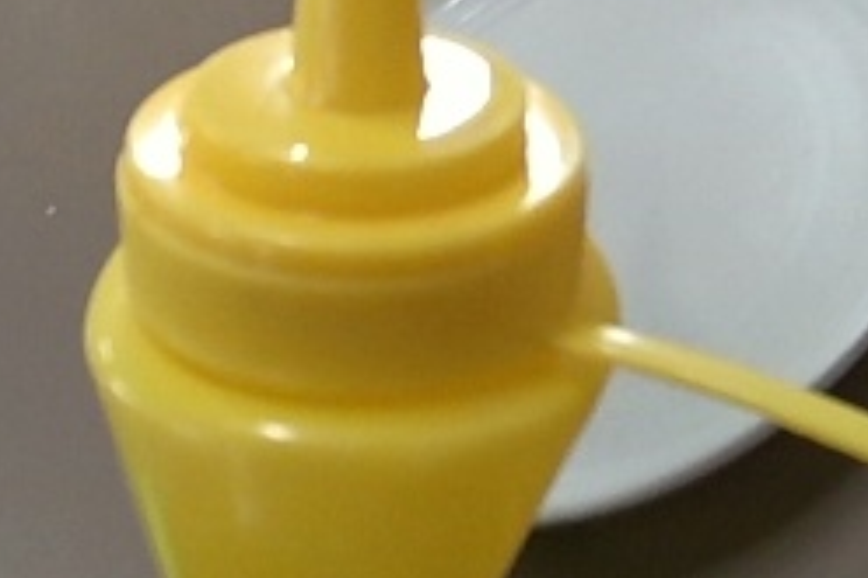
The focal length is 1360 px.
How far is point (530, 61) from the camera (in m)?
0.375
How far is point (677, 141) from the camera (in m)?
0.332
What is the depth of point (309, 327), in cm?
10.1
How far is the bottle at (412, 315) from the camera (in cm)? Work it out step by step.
Physical size: about 4.1 cm
Edge pixels: (106, 412), (597, 257)
Size in the image = sqrt((597 - 106)^2 + (412 - 257)^2) = 515 px
Depth = focal length * physical size / size in the image = 1360 * 4.1 / 515 = 10.8 cm
